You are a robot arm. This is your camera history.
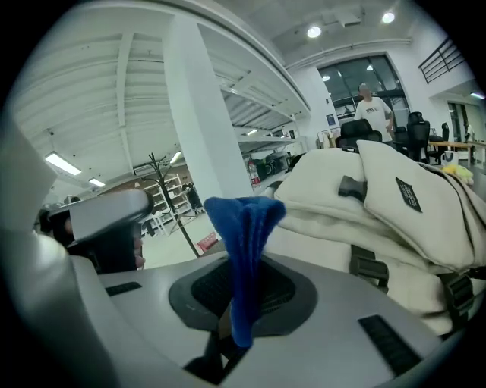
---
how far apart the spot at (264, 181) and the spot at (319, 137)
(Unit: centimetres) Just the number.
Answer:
473.2
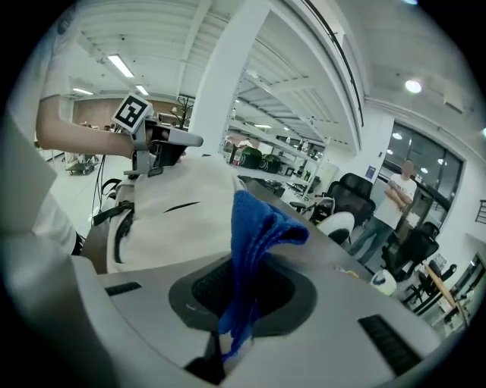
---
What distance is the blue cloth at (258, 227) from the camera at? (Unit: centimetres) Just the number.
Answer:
8.4
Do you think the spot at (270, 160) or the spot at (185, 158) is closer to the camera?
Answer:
spot at (185, 158)
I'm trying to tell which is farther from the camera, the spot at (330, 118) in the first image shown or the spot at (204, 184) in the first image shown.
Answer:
spot at (330, 118) in the first image shown
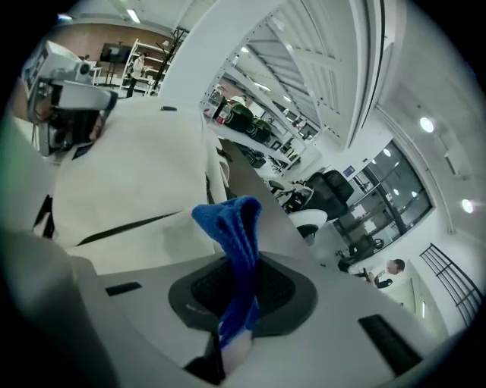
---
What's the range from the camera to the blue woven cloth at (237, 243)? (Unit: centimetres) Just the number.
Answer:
8.0
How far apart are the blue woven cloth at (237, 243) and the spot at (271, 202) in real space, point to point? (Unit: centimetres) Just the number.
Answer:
47.4
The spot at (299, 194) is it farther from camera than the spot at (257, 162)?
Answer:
no
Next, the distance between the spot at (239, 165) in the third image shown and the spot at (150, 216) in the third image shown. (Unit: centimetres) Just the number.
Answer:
51.2
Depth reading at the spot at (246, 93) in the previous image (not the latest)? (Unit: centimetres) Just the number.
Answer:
102.8
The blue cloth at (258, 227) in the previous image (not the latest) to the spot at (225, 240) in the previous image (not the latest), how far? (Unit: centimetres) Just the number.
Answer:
13.7
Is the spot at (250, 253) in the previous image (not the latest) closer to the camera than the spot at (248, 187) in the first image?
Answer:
yes
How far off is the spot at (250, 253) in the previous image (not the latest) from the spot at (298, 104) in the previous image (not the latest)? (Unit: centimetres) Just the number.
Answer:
384.2
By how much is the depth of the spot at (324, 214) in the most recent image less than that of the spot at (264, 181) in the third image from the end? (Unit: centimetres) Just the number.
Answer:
43.1
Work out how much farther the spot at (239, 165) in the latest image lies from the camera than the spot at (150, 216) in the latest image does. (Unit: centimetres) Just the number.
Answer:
47.6
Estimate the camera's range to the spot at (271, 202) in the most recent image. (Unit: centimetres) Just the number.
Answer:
53.6
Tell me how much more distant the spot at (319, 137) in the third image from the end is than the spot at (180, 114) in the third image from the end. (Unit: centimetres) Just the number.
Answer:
358.4
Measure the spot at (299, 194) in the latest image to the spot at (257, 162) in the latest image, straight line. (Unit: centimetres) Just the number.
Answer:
98.7
